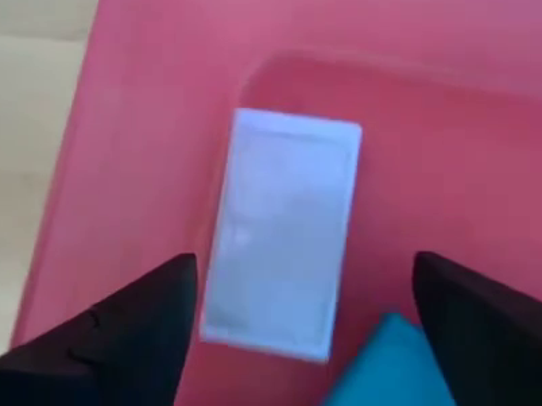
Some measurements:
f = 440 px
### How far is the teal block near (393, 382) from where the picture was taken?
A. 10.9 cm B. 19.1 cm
A. 10.9 cm

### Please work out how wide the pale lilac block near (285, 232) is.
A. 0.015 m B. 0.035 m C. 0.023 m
B. 0.035 m

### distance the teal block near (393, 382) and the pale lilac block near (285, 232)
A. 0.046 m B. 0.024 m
A. 0.046 m

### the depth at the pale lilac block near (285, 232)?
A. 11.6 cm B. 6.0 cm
A. 11.6 cm

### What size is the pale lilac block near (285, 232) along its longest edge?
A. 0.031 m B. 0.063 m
B. 0.063 m

